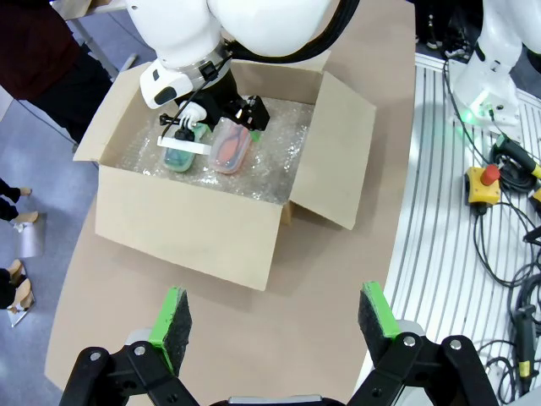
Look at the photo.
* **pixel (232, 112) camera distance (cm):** 43
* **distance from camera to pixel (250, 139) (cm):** 53
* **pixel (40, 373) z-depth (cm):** 131
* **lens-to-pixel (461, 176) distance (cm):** 66
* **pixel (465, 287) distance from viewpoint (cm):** 58
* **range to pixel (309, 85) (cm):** 53
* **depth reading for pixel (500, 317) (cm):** 54
